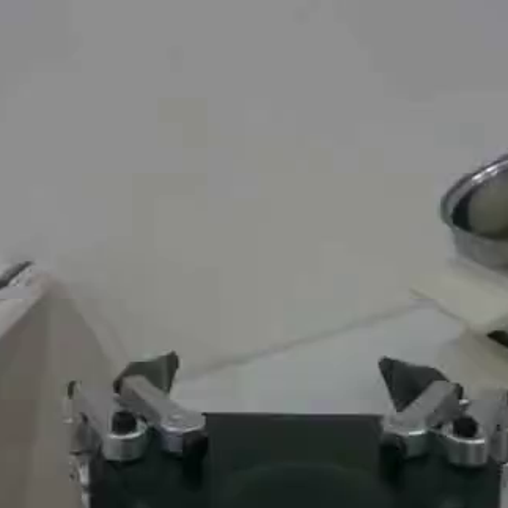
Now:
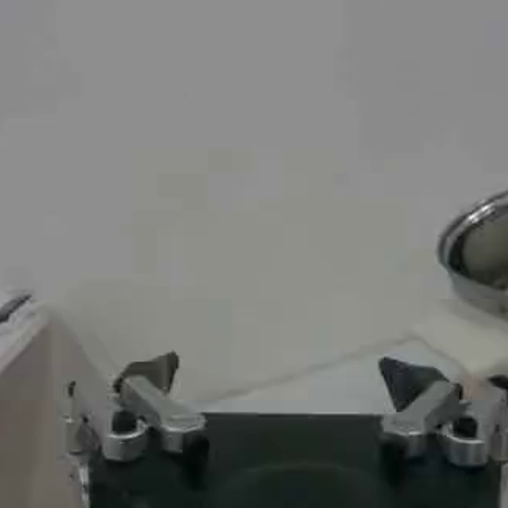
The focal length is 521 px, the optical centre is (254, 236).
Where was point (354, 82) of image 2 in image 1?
[357, 45]
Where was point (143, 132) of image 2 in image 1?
[142, 97]
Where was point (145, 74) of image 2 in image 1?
[143, 36]
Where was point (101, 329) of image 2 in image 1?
[100, 297]
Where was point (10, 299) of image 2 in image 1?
[9, 266]
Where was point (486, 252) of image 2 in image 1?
[490, 212]
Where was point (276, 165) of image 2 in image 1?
[276, 131]
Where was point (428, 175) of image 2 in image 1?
[431, 141]
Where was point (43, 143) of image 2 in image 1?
[40, 108]
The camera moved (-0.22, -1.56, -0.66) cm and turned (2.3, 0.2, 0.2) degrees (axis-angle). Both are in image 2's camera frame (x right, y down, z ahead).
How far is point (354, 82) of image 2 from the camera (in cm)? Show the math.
In image 1: (357, 45)
Lens distortion: small
Corrected for the turn = (357, 45) rotated by (-2.3, -0.2, -0.2) degrees = (353, 68)
Parallax in y = 68 - 82 = -14 px
Pixels from centre = 68 - 236 = -168 px
Depth = (focal length * move down - pixels from centre * move ahead) / parallax = (521 * (-1.56) - (-168) * (-0.66)) / (-14) = (-812.76 - 110.88) / (-14) = -923.64 / (-14) = 66.0 cm
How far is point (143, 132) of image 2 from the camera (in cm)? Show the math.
In image 1: (142, 97)
Lens distortion: small
Corrected for the turn = (142, 97) rotated by (-2.3, -0.2, -0.2) degrees = (141, 119)
Parallax in y = 119 - 132 = -13 px
Pixels from centre = 119 - 236 = -117 px
Depth = (focal length * move down - pixels from centre * move ahead) / parallax = (521 * (-1.56) - (-117) * (-0.66)) / (-13) = (-812.76 - 77.22) / (-13) = -889.98 / (-13) = 68.5 cm
